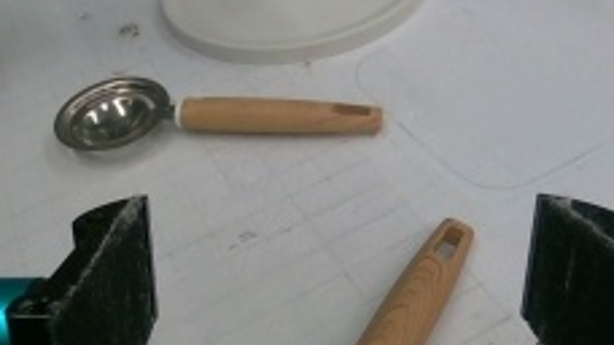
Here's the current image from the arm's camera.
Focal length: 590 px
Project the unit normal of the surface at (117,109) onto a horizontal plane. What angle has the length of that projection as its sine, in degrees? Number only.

4

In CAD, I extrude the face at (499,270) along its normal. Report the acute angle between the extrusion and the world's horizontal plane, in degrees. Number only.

90

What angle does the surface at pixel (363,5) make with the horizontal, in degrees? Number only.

1

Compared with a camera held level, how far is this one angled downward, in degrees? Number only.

45

